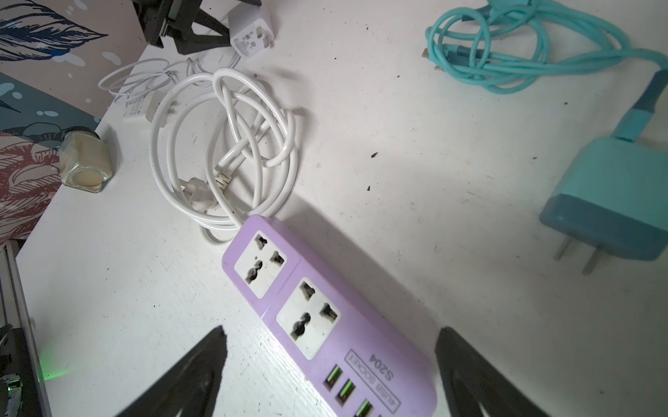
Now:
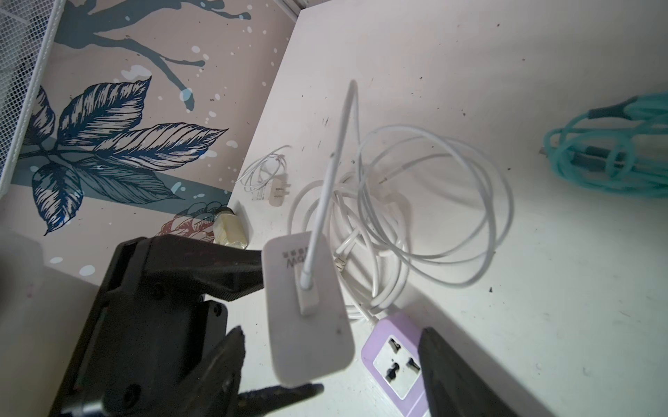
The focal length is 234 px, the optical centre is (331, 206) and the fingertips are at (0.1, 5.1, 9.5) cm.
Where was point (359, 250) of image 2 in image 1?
[248, 164]
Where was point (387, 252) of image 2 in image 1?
[275, 161]
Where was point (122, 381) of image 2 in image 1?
out of view
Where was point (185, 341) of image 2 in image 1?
out of view
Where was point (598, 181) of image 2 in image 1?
[463, 69]
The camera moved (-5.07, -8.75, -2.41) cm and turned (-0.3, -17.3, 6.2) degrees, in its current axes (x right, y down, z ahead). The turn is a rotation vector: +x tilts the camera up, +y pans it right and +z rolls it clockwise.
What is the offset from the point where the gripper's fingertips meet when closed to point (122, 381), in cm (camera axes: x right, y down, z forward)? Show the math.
Same point in image 1: out of view, so can't triangulate
Depth by eye: about 9.6 cm
Right of the camera: about -8.6 cm
Down from the camera: about 6.7 cm
Offset = (right, down, depth) - fingertips = (-8.6, 6.7, 9.6) - (0.1, 5.1, 9.5) = (-8.7, 1.6, 0.1) cm
Is that point where the fingertips would close? no
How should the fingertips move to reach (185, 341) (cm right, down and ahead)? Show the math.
Same point in image 1: out of view, so can't triangulate
Depth by eye: about 13.3 cm
Right of the camera: about -8.3 cm
Down from the camera: about 7.2 cm
Offset = (right, down, depth) - fingertips = (-8.3, 7.2, 13.3) - (0.1, 5.1, 9.5) = (-8.4, 2.1, 3.8) cm
Is that point where the fingertips would close? no
